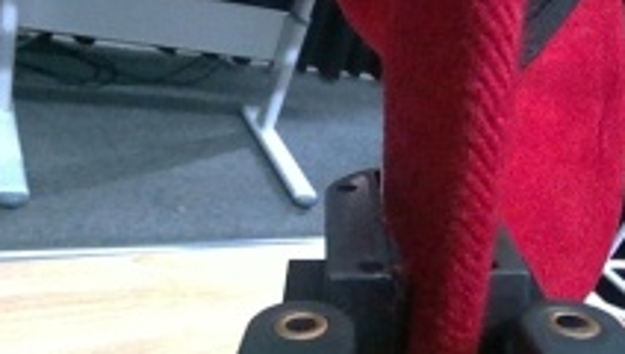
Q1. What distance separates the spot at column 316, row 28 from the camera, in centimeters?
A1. 246.0

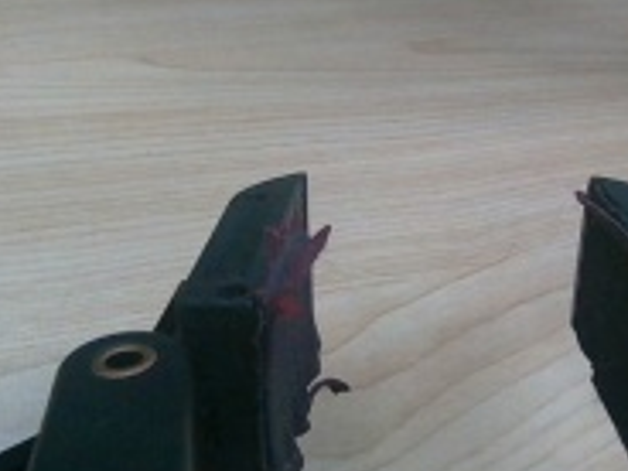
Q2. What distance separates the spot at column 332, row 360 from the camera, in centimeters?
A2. 16.8

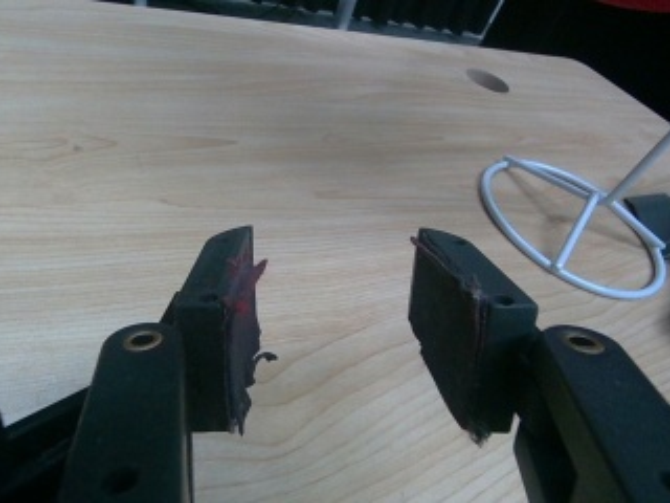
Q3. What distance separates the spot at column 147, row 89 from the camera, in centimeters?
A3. 29.5

